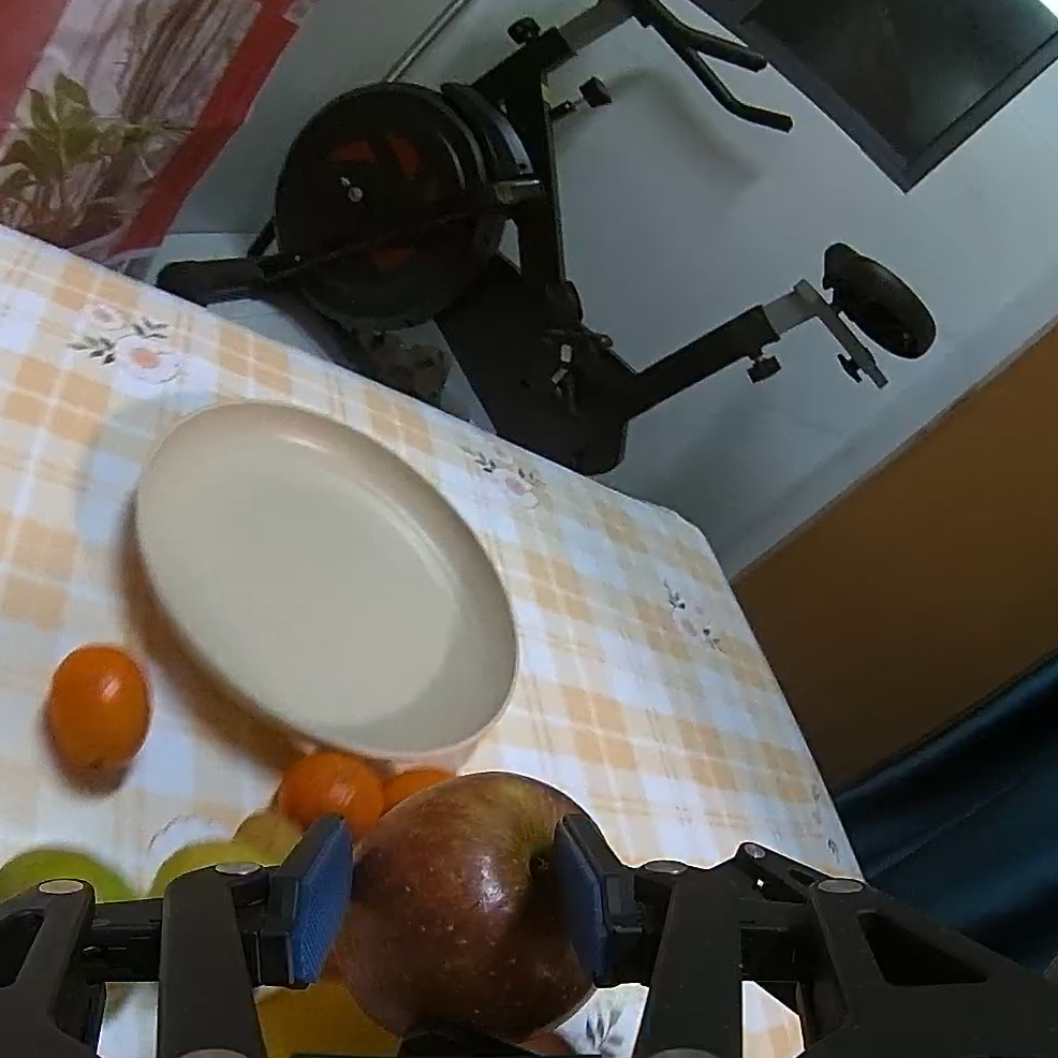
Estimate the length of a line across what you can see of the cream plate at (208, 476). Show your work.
True size ≈ 19.0 cm
Opposite edges: (152, 454), (500, 715)
Apparent size = sqrt((500 - 152)^2 + (715 - 454)^2) = 435 px
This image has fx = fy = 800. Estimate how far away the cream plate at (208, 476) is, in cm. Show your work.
Depth = focal length * true size / apparent size = 800 * 19.0 / 435 = 34.9 cm
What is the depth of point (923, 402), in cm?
121.3
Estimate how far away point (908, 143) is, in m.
1.097
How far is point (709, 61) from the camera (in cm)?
112.6
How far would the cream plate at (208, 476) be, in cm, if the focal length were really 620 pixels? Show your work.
Depth = focal length * true size / apparent size = 620 * 19.0 / 435 = 27.1 cm
